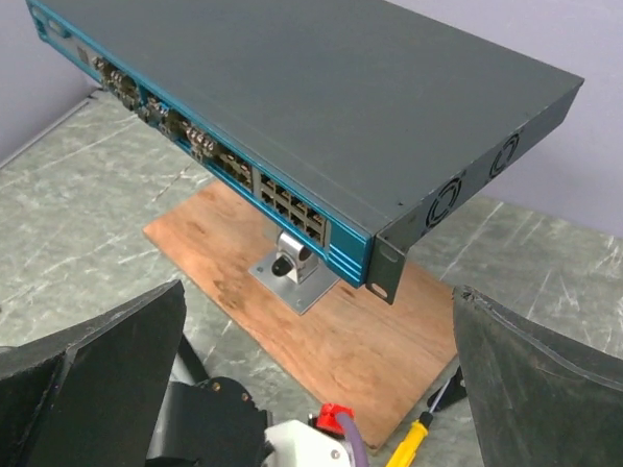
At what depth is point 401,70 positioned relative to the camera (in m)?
0.369

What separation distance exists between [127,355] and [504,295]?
0.562 m

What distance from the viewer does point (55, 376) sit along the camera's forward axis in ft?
0.272

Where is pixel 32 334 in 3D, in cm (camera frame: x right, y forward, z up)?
(-34.9, 58.0, -12.6)

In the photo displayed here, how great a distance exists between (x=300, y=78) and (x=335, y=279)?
11.99 inches

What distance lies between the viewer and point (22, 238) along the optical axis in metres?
0.681

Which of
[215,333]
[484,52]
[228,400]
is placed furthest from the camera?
[215,333]

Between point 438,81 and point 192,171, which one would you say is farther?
point 192,171

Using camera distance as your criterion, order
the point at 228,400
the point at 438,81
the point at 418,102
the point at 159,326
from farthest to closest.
the point at 438,81 > the point at 418,102 > the point at 228,400 > the point at 159,326

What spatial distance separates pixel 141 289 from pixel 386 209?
18.31 inches

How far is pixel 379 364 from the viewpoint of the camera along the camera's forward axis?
1.711 ft

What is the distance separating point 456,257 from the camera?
0.625m

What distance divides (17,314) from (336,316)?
1.357ft

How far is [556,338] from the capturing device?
0.305ft

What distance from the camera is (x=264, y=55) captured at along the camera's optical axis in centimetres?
37.5

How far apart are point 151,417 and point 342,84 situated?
0.285 meters

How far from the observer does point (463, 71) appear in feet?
1.219

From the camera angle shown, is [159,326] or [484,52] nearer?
[159,326]

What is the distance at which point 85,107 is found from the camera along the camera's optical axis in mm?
891

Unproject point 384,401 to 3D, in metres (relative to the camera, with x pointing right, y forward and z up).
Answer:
(0.081, 0.493, -0.185)

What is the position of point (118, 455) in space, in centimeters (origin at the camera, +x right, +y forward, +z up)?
(-4.4, 10.6, -5.1)

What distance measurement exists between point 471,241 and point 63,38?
1.782 feet

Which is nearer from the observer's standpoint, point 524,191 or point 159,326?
point 159,326
